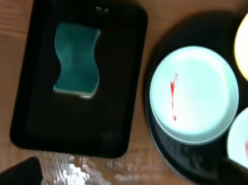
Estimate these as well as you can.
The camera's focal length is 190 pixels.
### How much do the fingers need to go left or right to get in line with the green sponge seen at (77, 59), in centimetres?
left: 9 centimetres

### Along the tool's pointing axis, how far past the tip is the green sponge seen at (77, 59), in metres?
0.24 metres

